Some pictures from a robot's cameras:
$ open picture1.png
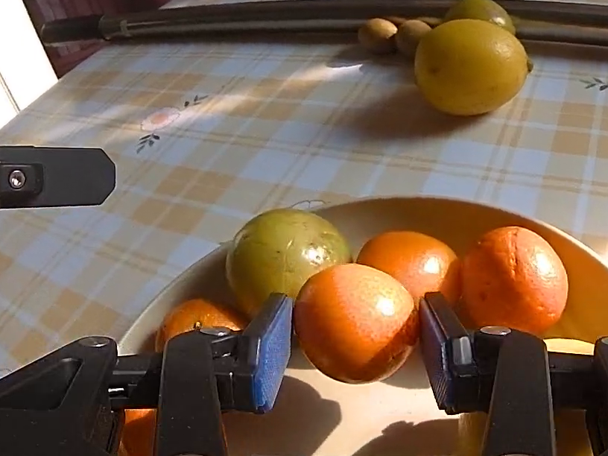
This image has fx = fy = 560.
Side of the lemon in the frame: right.
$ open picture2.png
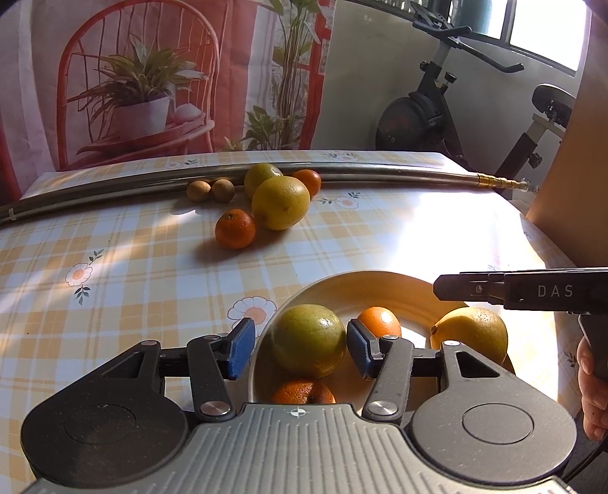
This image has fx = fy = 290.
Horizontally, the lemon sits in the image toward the right.
